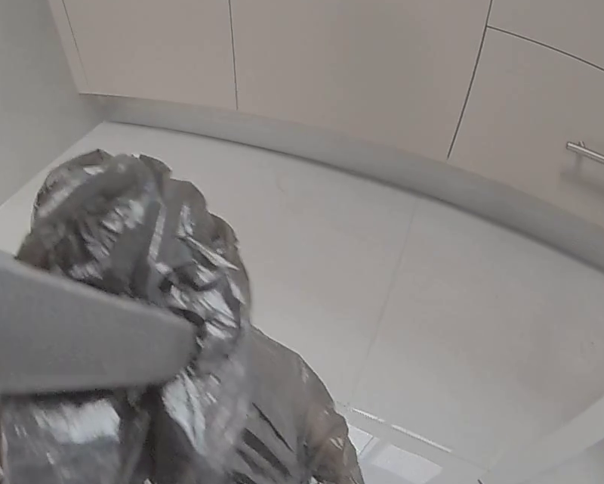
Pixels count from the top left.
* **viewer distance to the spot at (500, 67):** 21 in
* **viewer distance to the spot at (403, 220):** 28 in
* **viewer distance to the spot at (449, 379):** 20 in
